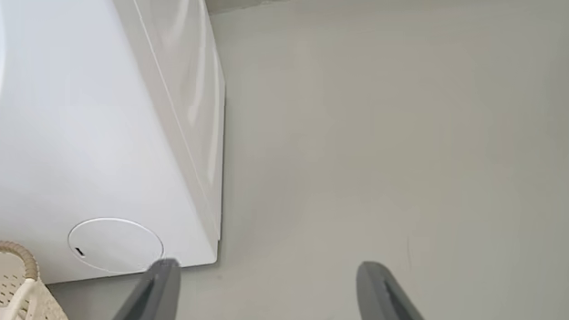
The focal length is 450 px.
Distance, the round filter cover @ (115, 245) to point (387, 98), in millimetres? approximately 486 millimetres
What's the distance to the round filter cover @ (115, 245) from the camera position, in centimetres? approximately 49.0 centimetres
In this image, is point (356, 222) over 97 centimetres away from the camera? no
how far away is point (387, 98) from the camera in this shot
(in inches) approximately 29.9 inches
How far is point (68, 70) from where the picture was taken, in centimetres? approximately 34.0 centimetres
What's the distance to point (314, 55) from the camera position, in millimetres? approximately 889 millimetres
